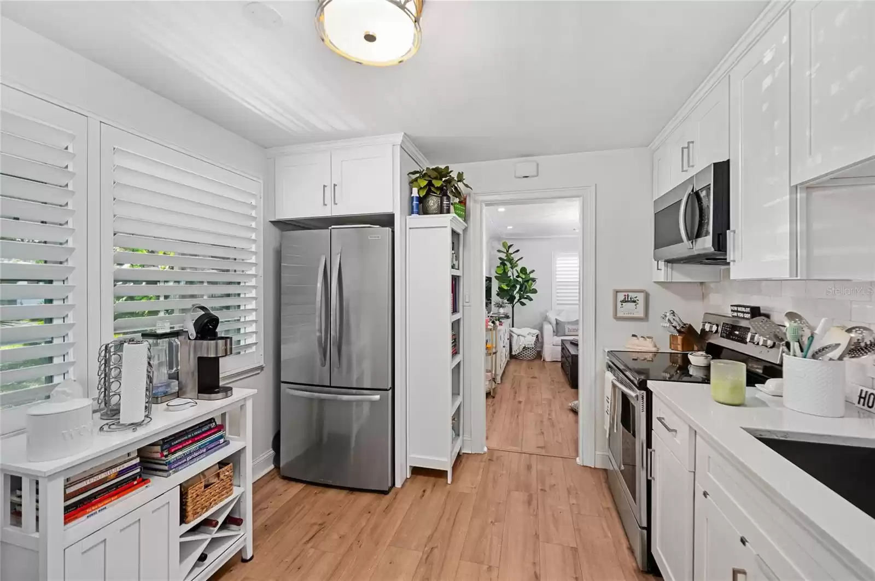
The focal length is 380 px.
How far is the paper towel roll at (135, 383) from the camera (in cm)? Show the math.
Edges: (135, 342), (132, 424)
Actual size ~ 32.8 cm
Size in the image = sqrt((135 - 132)**2 + (424 - 342)**2) = 82 px
Depth = focal length * actual size / size in the image = 380 * 32.8 / 82 = 152.0 cm
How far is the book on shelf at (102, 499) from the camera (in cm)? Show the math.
Edges: (63, 521), (149, 478)
Actual size ~ 34.3 cm
Size in the image = sqrt((149 - 63)**2 + (521 - 478)**2) = 96 px
Depth = focal length * actual size / size in the image = 380 * 34.3 / 96 = 135.8 cm
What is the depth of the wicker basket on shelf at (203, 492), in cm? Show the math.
Edges: (180, 507), (233, 472)
Actual size ~ 29.5 cm
Size in the image = sqrt((233 - 180)**2 + (507 - 472)**2) = 64 px
Depth = focal length * actual size / size in the image = 380 * 29.5 / 64 = 175.2 cm
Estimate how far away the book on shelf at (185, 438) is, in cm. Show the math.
Edges: (141, 457), (220, 424)
Actual size ~ 36.8 cm
Size in the image = sqrt((220 - 141)**2 + (457 - 424)**2) = 86 px
Depth = focal length * actual size / size in the image = 380 * 36.8 / 86 = 162.6 cm
